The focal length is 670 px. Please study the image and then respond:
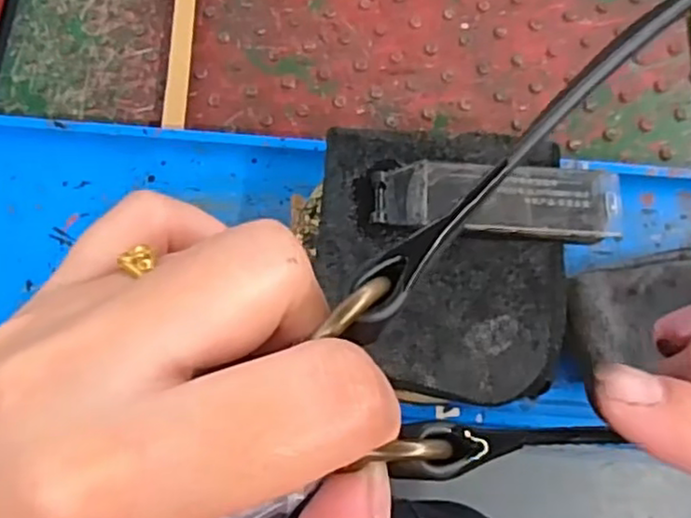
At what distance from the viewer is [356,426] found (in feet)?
0.32

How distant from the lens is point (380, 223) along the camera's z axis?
17.06 inches

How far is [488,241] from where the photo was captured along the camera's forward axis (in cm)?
43.6

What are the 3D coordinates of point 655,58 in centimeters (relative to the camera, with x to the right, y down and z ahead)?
(26.7, -17.4, 60.1)

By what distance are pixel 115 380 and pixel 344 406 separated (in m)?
0.03

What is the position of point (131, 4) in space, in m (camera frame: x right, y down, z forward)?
(-0.189, -0.225, 0.584)

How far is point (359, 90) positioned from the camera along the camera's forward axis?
1.846 ft

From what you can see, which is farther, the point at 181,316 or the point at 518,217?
the point at 518,217

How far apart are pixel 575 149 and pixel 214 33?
1.045ft

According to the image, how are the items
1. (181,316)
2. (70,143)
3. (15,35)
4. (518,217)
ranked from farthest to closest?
(15,35)
(70,143)
(518,217)
(181,316)

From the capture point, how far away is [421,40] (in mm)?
580

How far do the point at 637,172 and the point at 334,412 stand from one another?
1.613 feet

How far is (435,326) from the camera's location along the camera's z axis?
414mm

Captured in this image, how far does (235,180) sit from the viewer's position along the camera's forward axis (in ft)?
1.69

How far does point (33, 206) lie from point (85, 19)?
18.8 centimetres

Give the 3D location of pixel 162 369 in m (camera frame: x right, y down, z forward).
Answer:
(-0.028, 0.017, 0.100)

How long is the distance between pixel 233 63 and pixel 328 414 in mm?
515

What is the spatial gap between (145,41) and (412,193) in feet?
0.96

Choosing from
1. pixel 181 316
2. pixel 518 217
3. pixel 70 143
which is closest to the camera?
pixel 181 316

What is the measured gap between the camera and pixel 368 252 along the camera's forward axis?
0.43 m

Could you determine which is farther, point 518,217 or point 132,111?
point 132,111

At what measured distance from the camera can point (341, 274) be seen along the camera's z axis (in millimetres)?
431

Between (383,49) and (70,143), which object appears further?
(383,49)
